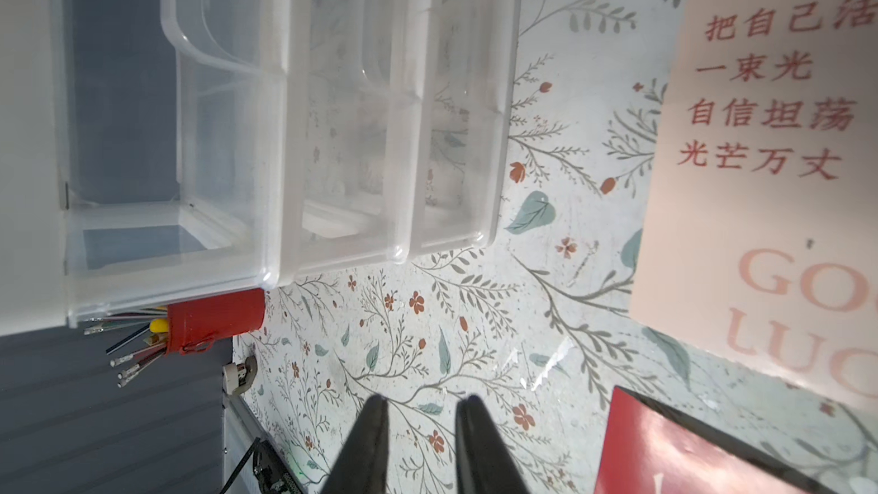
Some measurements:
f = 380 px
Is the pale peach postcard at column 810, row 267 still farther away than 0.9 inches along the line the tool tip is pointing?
Yes
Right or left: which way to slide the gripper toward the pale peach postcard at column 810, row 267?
right
